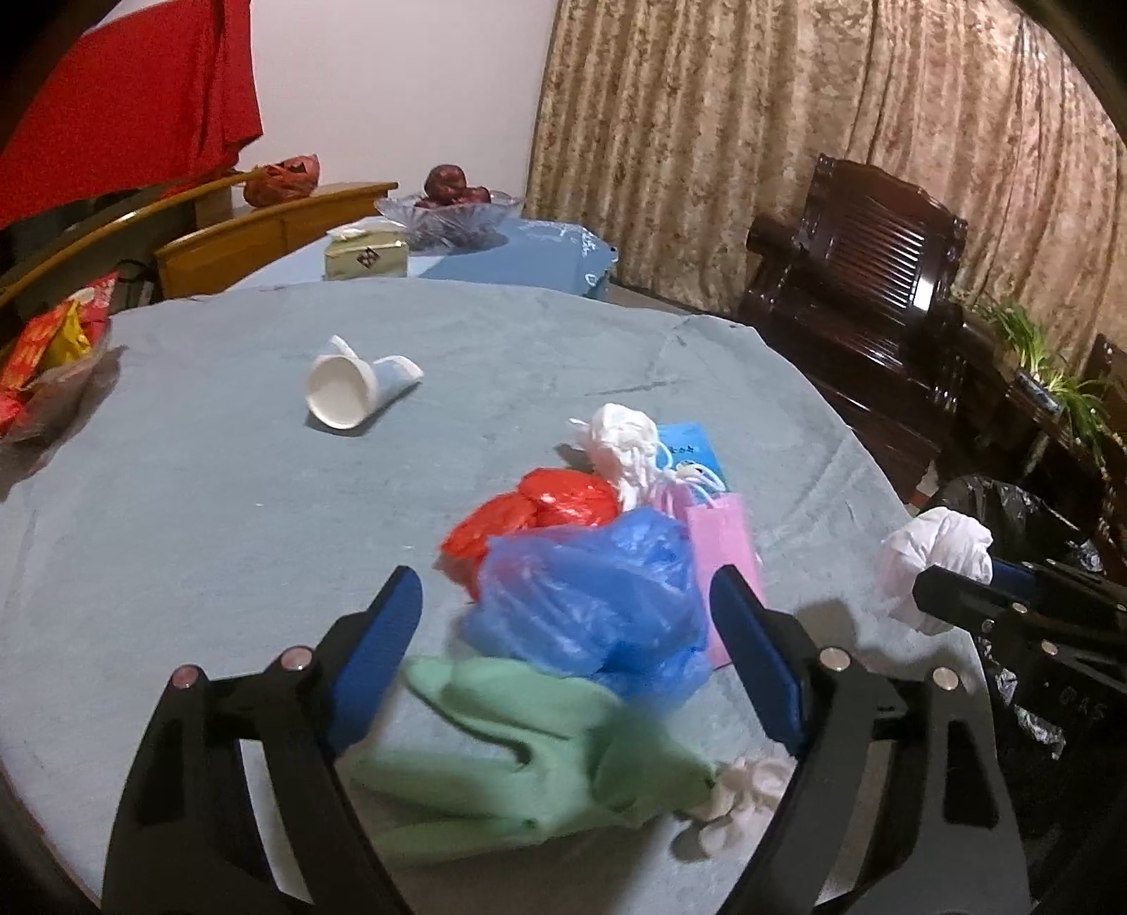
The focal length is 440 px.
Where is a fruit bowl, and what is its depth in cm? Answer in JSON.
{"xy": [459, 224], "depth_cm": 61.5}
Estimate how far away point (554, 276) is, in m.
0.591
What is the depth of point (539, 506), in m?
0.191
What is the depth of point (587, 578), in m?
0.134
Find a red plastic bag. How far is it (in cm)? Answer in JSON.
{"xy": [569, 497], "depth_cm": 19.7}
